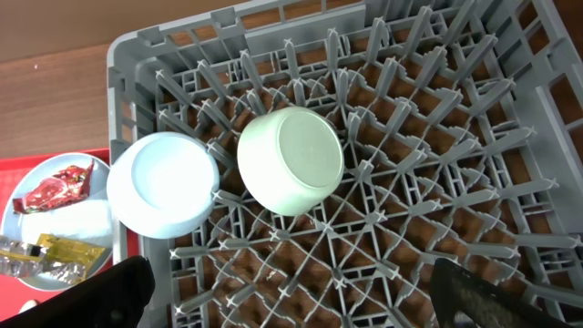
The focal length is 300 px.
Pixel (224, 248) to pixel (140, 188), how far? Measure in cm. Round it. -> 10 cm
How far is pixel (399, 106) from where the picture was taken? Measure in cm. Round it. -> 31 cm
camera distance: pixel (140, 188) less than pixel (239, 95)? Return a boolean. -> true
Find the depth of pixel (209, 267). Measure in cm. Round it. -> 37 cm
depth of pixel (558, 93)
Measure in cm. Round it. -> 32 cm
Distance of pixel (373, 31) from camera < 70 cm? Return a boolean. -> true
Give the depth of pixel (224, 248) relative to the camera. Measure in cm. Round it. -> 30 cm
